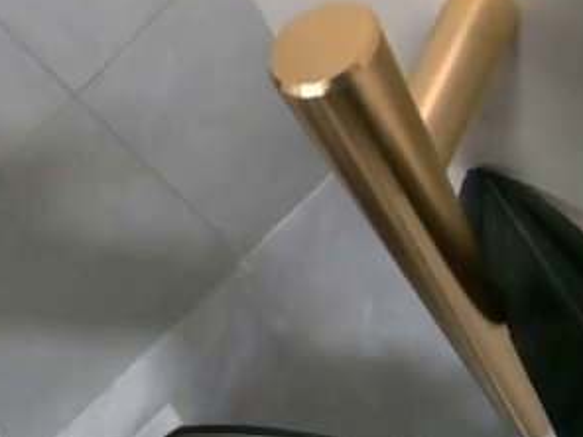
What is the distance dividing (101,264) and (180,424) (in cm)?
27.5

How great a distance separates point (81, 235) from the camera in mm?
735

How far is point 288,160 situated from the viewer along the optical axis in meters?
0.83

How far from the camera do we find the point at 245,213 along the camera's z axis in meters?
0.85

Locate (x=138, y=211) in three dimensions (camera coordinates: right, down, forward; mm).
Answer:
(-185, -8, 756)

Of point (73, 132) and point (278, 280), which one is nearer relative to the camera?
point (73, 132)

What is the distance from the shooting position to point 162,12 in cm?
61.7

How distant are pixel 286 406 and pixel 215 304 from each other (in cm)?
18.2

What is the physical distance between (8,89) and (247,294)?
47.8 cm

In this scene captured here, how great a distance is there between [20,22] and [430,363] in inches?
22.89

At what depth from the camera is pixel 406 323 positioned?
82.3 cm

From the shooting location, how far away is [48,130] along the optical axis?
626 millimetres

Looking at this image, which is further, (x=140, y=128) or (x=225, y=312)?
(x=225, y=312)

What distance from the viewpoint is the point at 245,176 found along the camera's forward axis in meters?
0.81

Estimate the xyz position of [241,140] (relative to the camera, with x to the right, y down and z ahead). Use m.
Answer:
(-0.063, -0.093, 0.772)

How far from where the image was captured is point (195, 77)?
684 millimetres

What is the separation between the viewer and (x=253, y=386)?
881 millimetres

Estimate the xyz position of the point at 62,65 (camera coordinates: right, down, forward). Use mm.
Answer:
(-222, -148, 591)

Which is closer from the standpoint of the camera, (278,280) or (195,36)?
(195,36)

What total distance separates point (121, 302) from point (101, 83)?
0.33m

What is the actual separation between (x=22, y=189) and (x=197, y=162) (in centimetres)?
20.8
